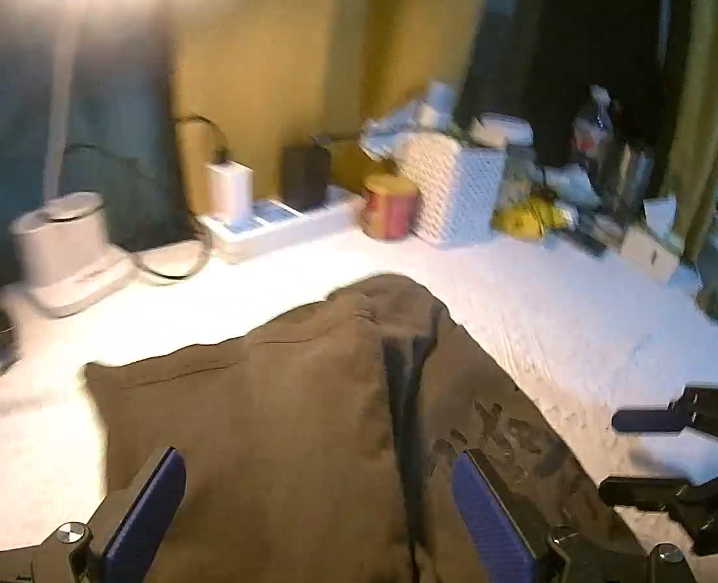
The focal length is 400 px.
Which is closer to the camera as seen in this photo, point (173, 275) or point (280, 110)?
point (173, 275)

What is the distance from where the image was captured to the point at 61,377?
216 millimetres

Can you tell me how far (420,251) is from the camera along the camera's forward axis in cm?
43.0

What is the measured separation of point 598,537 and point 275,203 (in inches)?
16.57

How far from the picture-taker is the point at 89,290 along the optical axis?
0.952 feet

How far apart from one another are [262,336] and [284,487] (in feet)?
0.409

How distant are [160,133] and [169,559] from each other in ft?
1.168

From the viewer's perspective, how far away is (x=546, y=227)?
493mm

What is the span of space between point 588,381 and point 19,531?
1.357 feet

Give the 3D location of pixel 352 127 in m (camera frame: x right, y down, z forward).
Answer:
(-0.004, -0.202, 0.460)

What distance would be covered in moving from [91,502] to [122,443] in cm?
4.0

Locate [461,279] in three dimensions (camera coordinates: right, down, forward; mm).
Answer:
(103, -13, 391)

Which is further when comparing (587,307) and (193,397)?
(587,307)

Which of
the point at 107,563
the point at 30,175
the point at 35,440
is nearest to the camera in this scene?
the point at 107,563

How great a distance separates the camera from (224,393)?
0.223 meters

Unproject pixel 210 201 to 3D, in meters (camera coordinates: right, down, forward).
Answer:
(-0.149, -0.096, 0.383)

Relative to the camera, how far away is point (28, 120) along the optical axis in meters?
0.231

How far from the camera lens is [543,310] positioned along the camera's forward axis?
36.5 cm

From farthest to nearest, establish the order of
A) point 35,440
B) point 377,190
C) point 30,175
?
point 377,190 > point 30,175 > point 35,440

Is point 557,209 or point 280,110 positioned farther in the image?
point 557,209

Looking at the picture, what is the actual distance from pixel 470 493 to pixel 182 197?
0.389 metres

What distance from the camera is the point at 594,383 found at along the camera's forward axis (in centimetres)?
28.8

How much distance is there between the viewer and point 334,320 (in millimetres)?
240
